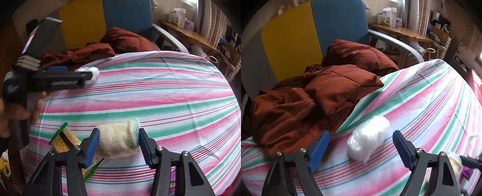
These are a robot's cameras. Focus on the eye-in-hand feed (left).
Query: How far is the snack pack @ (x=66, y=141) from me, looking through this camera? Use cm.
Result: About 13.5cm from the camera.
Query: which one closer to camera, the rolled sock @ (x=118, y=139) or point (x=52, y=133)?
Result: The rolled sock @ (x=118, y=139) is closest.
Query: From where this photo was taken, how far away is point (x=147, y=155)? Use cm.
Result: Around 7.5cm.
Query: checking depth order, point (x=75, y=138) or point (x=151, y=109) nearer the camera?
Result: The nearer one is point (x=75, y=138).
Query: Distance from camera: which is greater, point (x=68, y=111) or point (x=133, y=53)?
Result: Point (x=133, y=53) is the more distant one.
